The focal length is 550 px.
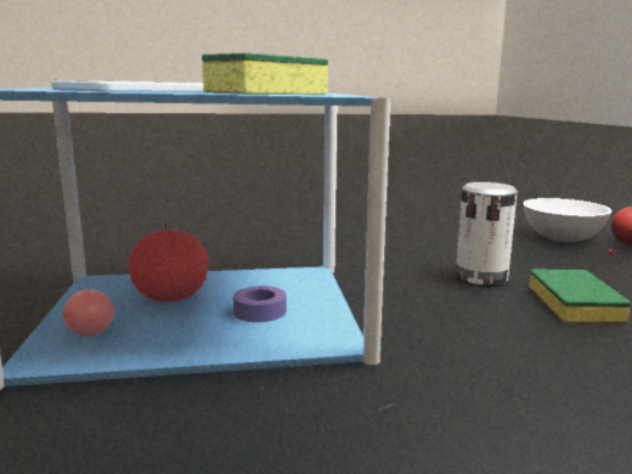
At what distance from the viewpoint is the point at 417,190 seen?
4.375 ft

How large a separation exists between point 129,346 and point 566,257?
0.620 meters

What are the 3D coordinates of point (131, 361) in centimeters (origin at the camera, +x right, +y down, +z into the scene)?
(-15.6, 10.6, 48.1)

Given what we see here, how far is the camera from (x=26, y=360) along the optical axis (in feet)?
1.588

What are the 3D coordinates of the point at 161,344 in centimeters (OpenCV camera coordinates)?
(-14.0, 9.8, 51.2)

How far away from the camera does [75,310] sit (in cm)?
50.8

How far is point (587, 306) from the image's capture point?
1.864ft

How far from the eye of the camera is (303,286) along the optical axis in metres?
0.661

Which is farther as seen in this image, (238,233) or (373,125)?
(238,233)

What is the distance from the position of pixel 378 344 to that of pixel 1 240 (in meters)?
0.669

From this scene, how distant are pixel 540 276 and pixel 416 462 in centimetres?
36.4

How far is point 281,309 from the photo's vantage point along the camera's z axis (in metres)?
0.568

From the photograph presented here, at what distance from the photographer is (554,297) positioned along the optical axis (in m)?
0.598

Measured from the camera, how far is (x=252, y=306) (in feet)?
1.820

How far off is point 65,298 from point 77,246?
0.079 m

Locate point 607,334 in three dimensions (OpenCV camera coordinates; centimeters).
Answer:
(29.5, 9.9, 54.4)

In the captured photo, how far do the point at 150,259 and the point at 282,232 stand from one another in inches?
14.78

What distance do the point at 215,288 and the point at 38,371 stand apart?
0.223 meters

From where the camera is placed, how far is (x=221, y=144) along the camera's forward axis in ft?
7.658
